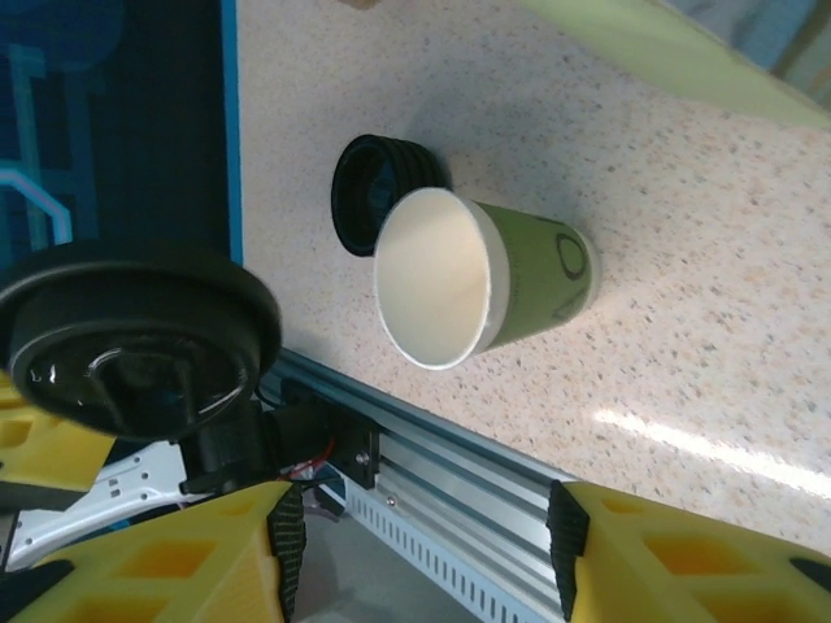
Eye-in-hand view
Operator: If an editor dragged the two together until they overlapped, respecting occlusion by depth, which of the held lid at pixel [136, 338] or the cup at pixel [488, 273] would get covered?
Robot: the cup
Operator: If the cup at pixel [488, 273] were in the middle of the frame, which direction, right or left, would the camera turn to put the held lid at pixel [136, 338] there instead?
Robot: left
Operator: If the held lid at pixel [136, 338] were pushed a little toward the right edge of the frame, would it get farther from the centre?
Robot: no
